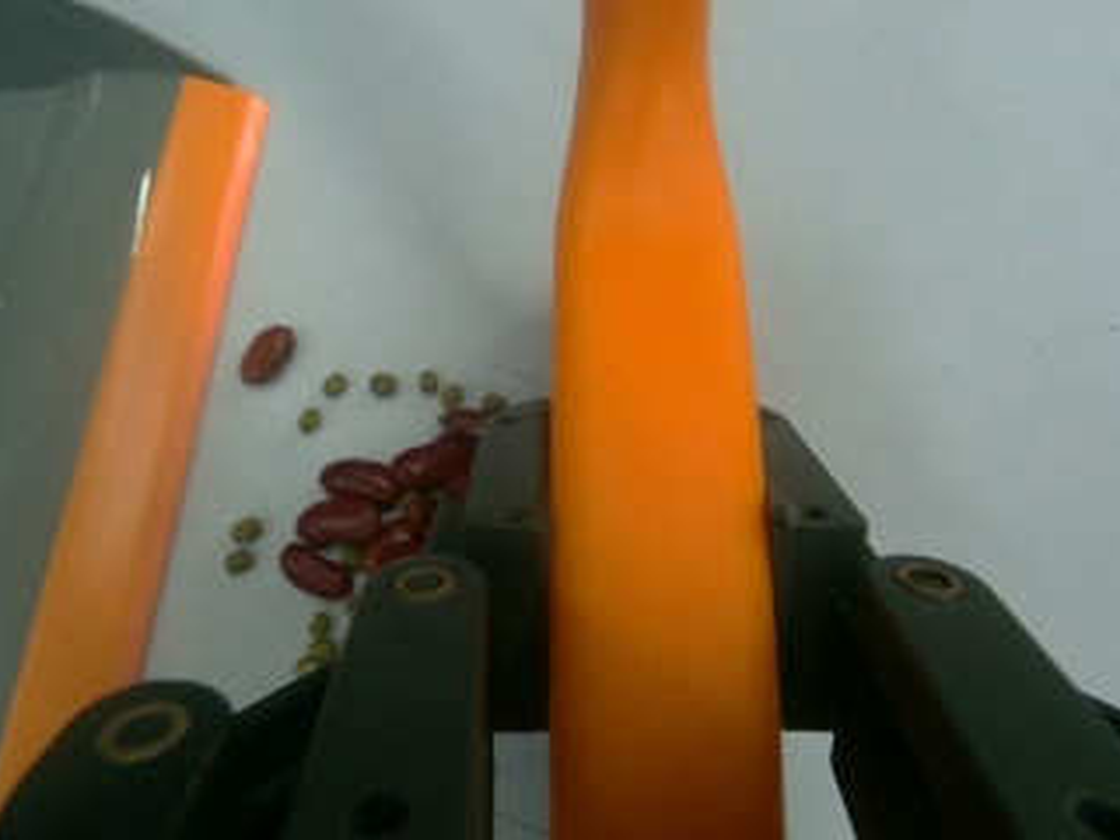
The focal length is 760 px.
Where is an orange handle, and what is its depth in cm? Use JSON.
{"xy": [663, 708], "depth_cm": 7.2}
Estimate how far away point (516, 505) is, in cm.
8.0
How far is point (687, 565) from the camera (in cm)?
7.7
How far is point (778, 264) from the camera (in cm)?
16.2
